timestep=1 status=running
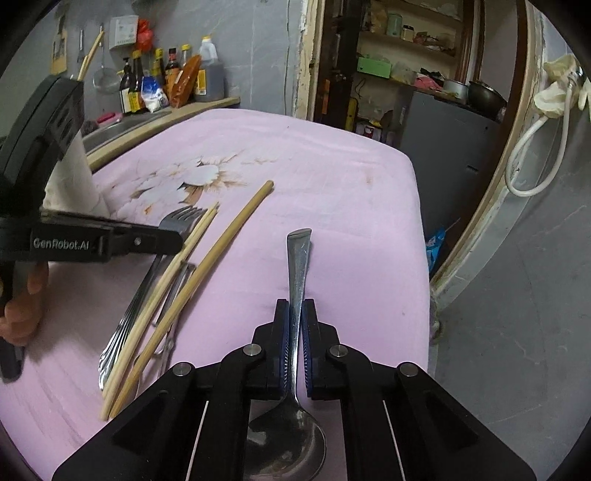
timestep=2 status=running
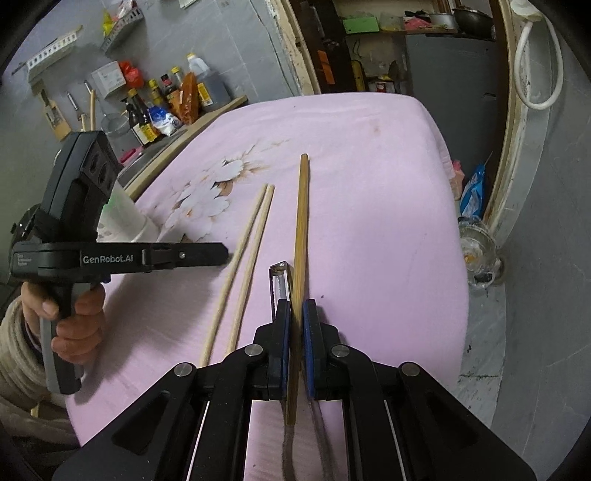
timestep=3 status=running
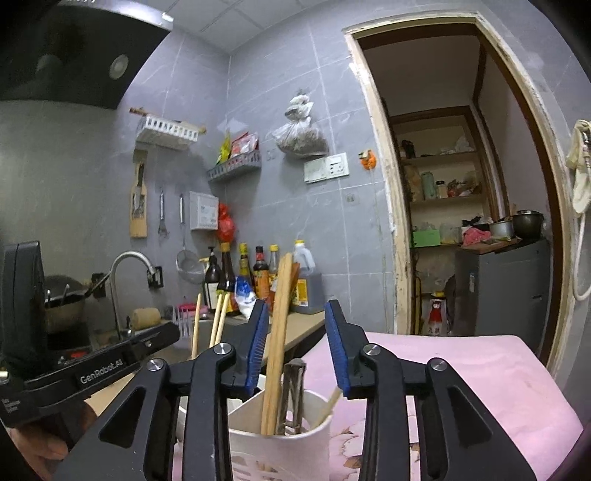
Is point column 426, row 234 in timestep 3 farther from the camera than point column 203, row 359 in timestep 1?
Yes.

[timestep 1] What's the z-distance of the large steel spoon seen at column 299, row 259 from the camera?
Around 15 centimetres.

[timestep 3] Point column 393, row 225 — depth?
Around 68 centimetres.

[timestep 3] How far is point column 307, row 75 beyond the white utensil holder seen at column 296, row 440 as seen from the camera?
Around 71 centimetres.

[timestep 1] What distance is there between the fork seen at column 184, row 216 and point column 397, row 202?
Around 21 centimetres.

